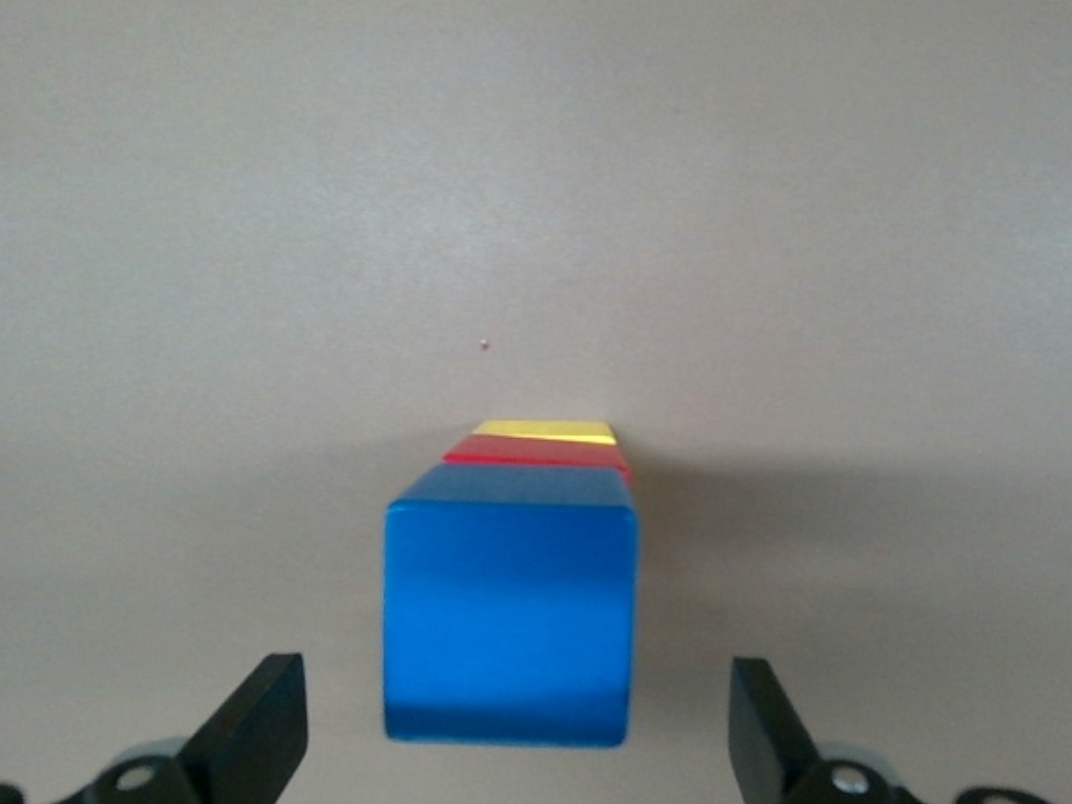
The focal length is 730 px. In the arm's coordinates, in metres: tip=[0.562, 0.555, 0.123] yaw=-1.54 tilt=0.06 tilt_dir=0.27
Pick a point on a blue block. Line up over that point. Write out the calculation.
Blue block: at (509, 608)
Where the gripper would land: (525, 677)
Error right in the picture: about -0.001 m
Error up in the picture: about 0.025 m
Picture right, in the arm's axes = (cos(yaw), sin(yaw)) = (cos(-1.54), sin(-1.54)) = (0.031, -1.000)
Picture up, in the arm's axes = (-sin(yaw), cos(yaw)) = (1.000, 0.031)
Move = error right * picture right + error up * picture up = -0.001 * (0.031, -1.000) + 0.025 * (1.000, 0.031) = (0.025, 0.002) m
Target = tip + move = (0.562, 0.555) + (0.025, 0.002) = (0.587, 0.557) m
Length of the move = sqrt(0.025^2 + 0.002^2) = 0.025 m
Lined up already (within 0.02 m)? 0.025 >= 0.02, so no
